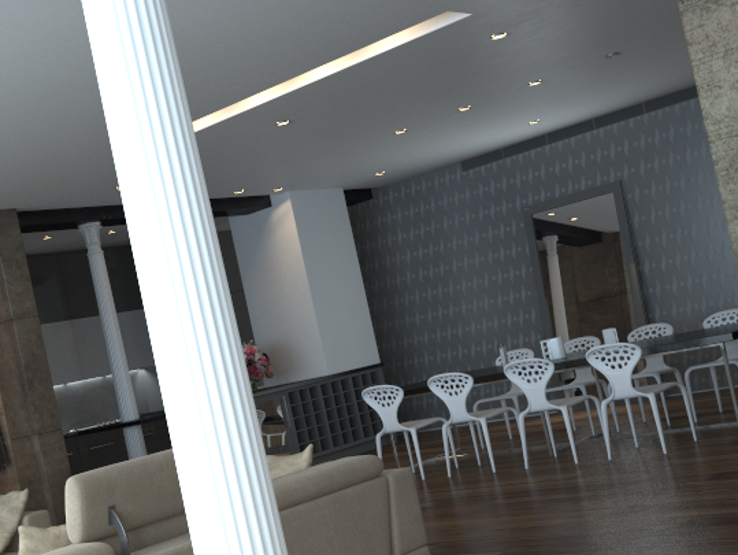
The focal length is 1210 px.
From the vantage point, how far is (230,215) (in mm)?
13481

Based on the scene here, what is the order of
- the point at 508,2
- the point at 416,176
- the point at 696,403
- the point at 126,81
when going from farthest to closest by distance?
the point at 416,176 → the point at 696,403 → the point at 508,2 → the point at 126,81

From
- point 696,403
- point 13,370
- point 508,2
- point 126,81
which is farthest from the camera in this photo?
point 696,403

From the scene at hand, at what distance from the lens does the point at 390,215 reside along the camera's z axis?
14.8 metres

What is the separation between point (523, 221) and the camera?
13.6 metres

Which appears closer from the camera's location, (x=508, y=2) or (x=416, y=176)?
(x=508, y=2)

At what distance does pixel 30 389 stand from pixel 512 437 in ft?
15.2

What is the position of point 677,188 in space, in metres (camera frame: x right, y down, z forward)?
(3.08, -0.89, 12.53)

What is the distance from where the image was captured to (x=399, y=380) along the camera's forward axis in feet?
48.9

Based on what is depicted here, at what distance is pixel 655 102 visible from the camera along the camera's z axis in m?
12.6

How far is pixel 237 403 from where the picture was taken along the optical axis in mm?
2292

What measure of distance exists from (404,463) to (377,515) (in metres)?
6.09

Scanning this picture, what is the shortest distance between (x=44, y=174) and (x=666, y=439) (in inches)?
204

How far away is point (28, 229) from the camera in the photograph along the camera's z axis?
36.6 ft

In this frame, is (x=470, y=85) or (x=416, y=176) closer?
(x=470, y=85)

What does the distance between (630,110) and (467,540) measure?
7064 millimetres

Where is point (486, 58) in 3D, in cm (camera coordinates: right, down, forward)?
(83, -155, 880)

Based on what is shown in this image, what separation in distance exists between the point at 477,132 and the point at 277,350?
3403 mm

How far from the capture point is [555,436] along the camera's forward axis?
11.2m

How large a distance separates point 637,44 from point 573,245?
3926 mm

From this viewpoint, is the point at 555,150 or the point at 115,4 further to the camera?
the point at 555,150

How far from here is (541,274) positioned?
13456 mm

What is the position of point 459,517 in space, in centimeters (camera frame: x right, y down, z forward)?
(57, 152, 769)
